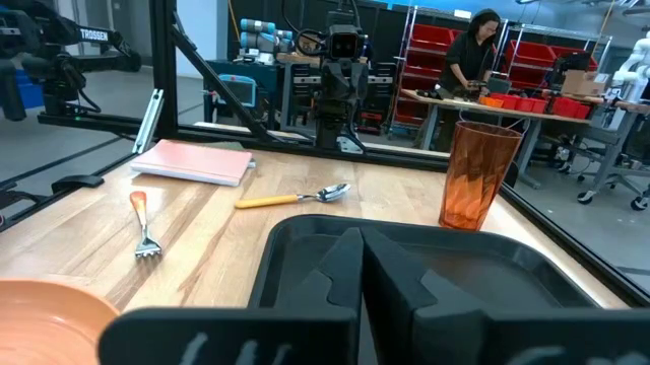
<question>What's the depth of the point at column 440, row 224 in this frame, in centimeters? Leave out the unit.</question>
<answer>51.9</answer>
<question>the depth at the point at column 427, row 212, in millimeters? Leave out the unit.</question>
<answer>548</answer>
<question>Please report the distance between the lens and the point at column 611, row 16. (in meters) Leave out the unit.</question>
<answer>3.768</answer>
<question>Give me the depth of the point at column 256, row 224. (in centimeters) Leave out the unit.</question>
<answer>44.2</answer>
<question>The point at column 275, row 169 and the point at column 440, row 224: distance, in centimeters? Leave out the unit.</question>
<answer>31.3</answer>
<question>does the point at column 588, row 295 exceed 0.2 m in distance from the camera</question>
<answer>yep</answer>
